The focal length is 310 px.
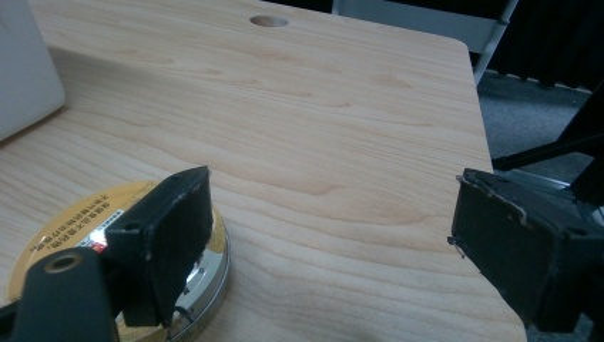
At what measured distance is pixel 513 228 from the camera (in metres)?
0.071

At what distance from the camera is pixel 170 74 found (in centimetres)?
26.3

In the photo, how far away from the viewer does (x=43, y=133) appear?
0.191 meters

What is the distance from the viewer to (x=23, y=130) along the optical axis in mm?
191

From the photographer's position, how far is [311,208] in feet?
0.546

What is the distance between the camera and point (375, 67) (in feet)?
1.034

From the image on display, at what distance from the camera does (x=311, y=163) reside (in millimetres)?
194

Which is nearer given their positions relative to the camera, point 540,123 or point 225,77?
point 225,77

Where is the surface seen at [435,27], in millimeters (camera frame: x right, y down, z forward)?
(386, -413, 890)

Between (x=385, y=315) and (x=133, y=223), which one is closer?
(x=133, y=223)

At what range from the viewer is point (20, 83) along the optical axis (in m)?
0.175

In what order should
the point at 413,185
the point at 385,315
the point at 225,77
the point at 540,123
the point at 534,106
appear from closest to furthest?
the point at 385,315, the point at 413,185, the point at 225,77, the point at 540,123, the point at 534,106

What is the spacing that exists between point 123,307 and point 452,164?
20.2cm

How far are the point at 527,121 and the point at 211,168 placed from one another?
62.05 inches

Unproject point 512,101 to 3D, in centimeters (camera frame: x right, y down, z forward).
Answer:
(101.0, -33.0, 147.4)

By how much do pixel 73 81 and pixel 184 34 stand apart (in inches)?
5.18

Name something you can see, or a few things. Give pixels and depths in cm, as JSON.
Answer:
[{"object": "yellow printed lid", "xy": [64, 235], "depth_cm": 11.3}]

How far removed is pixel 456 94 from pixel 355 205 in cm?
18.3
